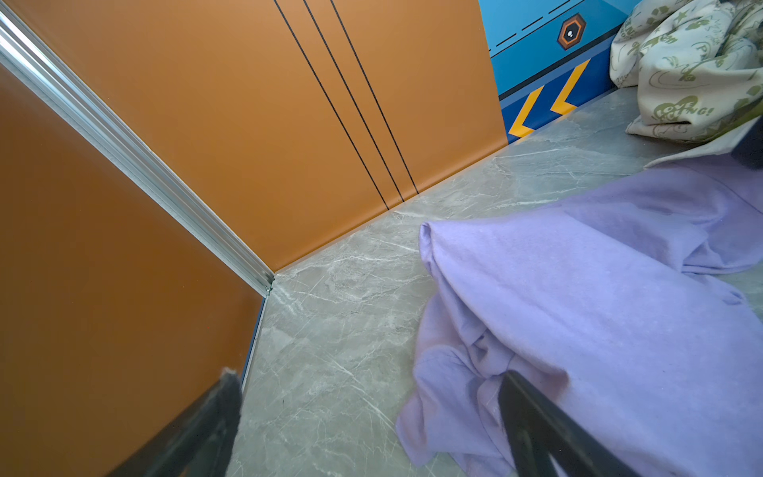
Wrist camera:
- approach-axis distance from fingertips to the cloth at [581, 295] (metres): 0.10
- the cloth at [581, 295] offset left or right of the gripper (metres; count right as positive): 0.16
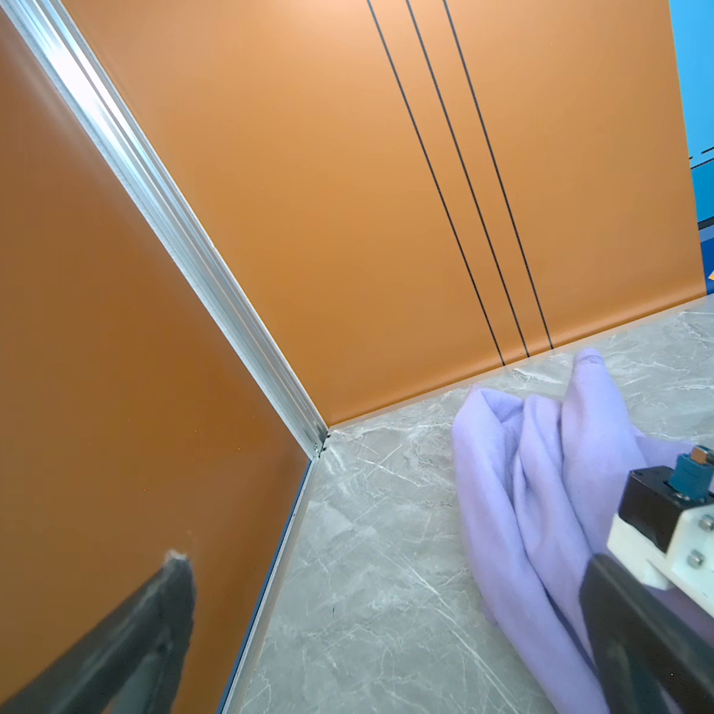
- approach-axis distance from fingertips to the cloth at [545, 457] (metres): 0.18
- the cloth at [545, 457] offset left or right of the gripper (metres; count right as positive): 0.12
